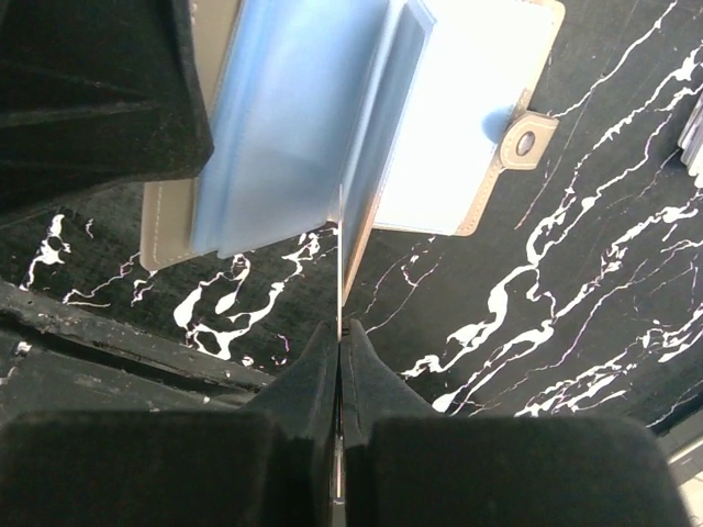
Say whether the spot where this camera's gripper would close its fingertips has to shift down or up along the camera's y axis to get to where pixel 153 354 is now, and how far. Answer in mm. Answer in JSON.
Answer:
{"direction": "down", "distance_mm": 27}

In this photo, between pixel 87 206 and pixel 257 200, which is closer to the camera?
pixel 257 200

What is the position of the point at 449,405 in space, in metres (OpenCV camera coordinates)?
(0.066, 0.096, 0.320)

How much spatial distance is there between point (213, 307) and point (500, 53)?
0.171 metres

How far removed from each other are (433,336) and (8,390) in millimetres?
230

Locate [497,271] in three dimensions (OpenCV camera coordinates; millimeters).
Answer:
(79, 4, 258)

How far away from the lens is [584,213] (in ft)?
0.812

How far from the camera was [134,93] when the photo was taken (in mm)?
99

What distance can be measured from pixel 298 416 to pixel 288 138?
0.333 feet

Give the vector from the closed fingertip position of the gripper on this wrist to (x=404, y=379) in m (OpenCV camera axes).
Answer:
(0.037, 0.051, 0.146)

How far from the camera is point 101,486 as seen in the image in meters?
0.031

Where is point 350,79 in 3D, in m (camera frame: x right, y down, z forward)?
(0.000, -0.059, 0.153)

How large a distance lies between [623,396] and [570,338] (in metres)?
0.099

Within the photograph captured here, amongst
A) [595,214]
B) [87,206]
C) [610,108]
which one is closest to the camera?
[87,206]

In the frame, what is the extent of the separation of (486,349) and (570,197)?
4.17 inches

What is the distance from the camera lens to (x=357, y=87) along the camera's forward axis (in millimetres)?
157

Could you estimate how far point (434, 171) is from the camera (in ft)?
0.685

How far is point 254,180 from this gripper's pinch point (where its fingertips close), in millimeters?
56

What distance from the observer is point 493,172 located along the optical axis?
218 mm

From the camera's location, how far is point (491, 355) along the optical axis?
0.978 feet

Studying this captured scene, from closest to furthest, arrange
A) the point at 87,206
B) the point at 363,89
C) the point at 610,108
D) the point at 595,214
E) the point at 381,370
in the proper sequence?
the point at 381,370 → the point at 363,89 → the point at 87,206 → the point at 610,108 → the point at 595,214

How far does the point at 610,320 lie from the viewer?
0.301 meters

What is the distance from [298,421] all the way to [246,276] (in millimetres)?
161

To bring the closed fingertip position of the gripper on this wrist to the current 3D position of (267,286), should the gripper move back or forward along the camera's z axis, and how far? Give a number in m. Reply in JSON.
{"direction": "forward", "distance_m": 0.085}

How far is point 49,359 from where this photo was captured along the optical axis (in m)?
0.239

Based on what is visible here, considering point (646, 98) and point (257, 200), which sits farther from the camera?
point (646, 98)

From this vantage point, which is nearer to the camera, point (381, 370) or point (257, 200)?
point (381, 370)
